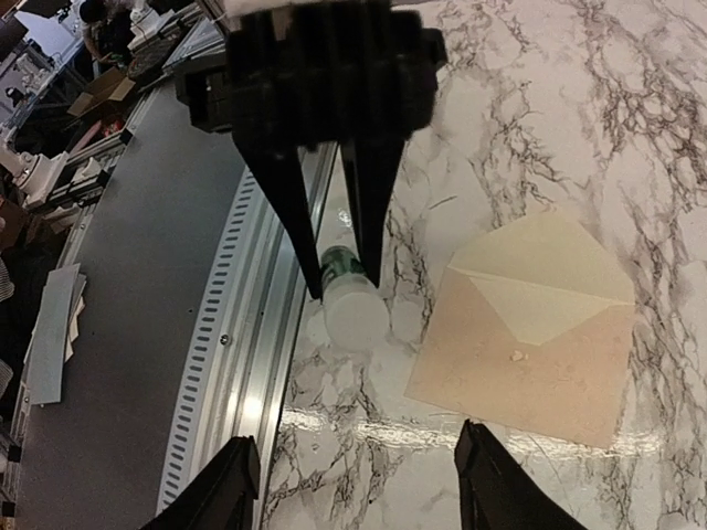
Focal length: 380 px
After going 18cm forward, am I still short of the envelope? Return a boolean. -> false
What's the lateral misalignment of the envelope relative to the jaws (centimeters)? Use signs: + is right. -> 13.5
